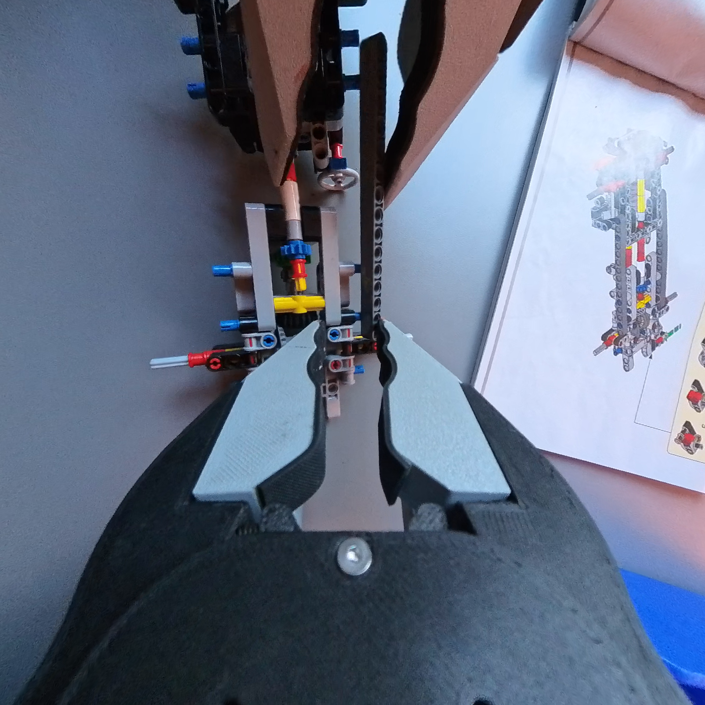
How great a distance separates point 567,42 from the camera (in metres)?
0.191

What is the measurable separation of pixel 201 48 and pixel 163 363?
0.132 meters

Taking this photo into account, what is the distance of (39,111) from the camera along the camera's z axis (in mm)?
160

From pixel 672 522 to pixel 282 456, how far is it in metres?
0.290

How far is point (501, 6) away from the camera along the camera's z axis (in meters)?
0.087

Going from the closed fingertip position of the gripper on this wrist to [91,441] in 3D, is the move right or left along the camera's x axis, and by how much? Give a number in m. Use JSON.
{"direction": "left", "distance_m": 0.144}

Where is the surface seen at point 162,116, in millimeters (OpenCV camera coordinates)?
(-107, -133, 167)

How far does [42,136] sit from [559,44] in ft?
1.039

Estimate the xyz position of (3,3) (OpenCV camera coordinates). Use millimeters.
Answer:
(-186, -186, 157)

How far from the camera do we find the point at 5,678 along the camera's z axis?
0.525 ft

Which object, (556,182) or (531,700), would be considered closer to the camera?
(531,700)

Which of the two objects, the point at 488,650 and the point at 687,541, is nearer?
the point at 488,650

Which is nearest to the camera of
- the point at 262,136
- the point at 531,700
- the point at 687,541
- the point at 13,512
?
the point at 531,700

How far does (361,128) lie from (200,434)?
12.9 cm

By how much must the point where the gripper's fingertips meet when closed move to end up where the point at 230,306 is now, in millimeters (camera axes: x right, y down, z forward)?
(-71, -13, 20)

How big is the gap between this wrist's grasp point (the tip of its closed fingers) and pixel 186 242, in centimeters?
10.8

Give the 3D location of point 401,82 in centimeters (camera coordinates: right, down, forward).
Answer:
(3.0, -16.7, 18.3)

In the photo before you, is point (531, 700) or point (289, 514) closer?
point (531, 700)

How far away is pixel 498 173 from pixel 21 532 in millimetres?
348

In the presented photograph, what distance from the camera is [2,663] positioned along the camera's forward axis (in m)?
0.160

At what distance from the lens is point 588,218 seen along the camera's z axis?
0.193 metres

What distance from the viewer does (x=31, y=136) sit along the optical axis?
160 mm

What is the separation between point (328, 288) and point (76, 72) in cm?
18.6

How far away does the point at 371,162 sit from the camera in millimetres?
123

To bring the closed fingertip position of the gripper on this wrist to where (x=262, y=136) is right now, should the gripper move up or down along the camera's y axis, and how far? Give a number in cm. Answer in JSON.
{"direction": "up", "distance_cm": 6.7}

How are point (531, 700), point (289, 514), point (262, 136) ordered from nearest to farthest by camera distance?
1. point (531, 700)
2. point (289, 514)
3. point (262, 136)

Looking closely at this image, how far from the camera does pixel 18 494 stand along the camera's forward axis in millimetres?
160
